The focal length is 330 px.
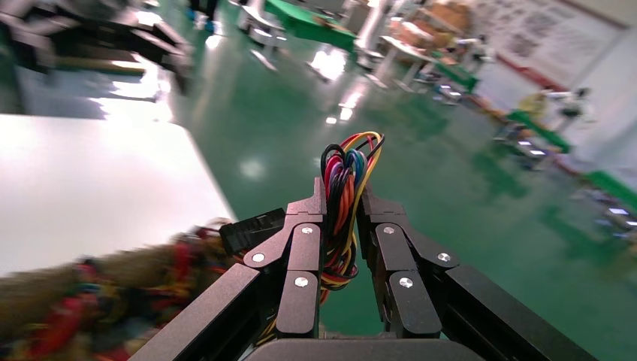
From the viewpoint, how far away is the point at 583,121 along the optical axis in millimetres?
4881

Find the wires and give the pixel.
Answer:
(345,188)

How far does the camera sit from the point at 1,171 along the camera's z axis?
0.675 metres
